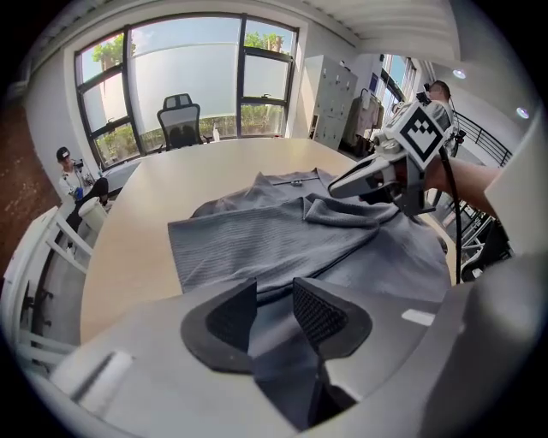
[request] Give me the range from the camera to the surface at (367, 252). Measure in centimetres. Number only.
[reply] 18.9
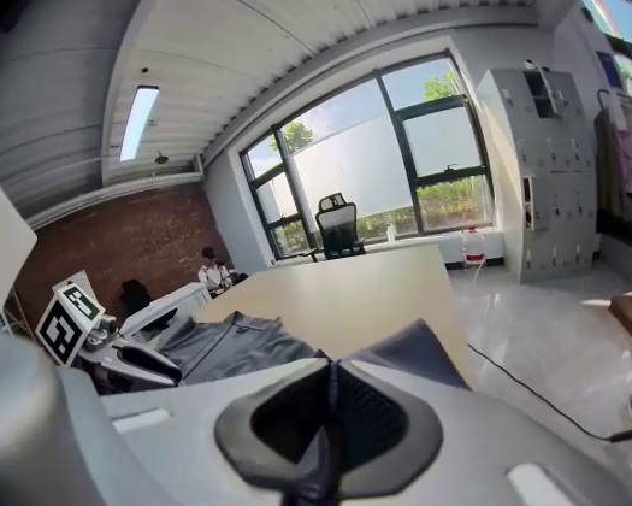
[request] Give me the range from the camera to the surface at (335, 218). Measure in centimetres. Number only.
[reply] 211.3
